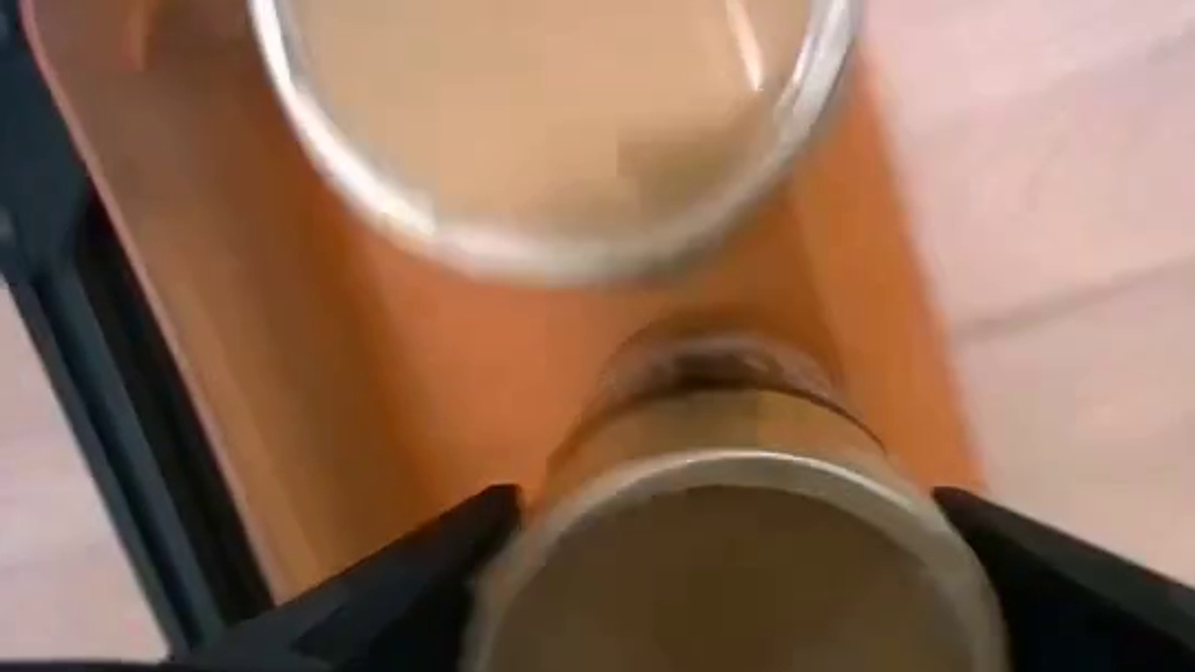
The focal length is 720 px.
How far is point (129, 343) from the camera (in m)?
0.181
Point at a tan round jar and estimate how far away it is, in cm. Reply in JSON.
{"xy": [730, 631], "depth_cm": 7.8}
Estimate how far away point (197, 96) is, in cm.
14.4
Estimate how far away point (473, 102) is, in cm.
6.4
